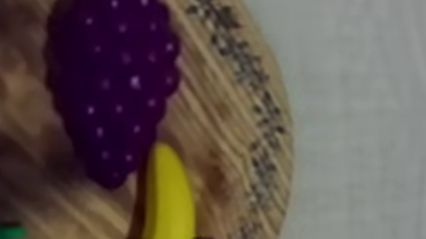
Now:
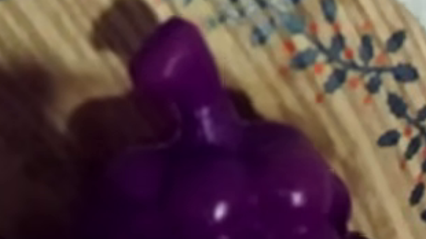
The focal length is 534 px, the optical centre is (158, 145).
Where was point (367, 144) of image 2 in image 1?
[181, 12]
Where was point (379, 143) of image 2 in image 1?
[187, 12]
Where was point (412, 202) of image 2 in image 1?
[212, 43]
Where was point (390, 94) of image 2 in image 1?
out of view
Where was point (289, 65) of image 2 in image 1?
out of view
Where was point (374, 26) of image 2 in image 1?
out of view
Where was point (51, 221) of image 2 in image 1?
[36, 45]
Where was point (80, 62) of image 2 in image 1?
out of view
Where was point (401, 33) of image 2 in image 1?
out of view
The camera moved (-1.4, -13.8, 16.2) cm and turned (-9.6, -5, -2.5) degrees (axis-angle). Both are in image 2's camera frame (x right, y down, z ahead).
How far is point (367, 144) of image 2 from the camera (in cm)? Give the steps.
Match in image 1: (181, 12)
Lens distortion: too large to triangulate
Depth ≈ 15.0 cm
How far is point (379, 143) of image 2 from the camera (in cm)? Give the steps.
Match in image 1: (187, 12)
Lens distortion: too large to triangulate
Depth ≈ 15.0 cm
